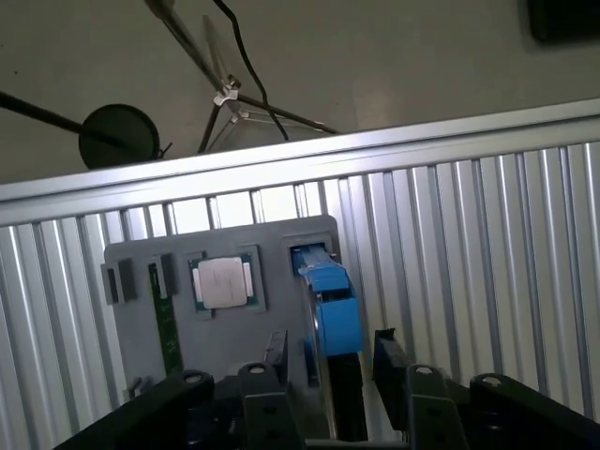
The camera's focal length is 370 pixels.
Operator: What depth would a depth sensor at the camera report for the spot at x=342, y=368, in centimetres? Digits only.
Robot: 18.0
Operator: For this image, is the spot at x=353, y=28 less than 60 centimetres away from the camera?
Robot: nope
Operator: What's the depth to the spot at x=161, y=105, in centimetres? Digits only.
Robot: 111.9
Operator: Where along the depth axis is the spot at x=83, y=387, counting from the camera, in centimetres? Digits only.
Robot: 33.6
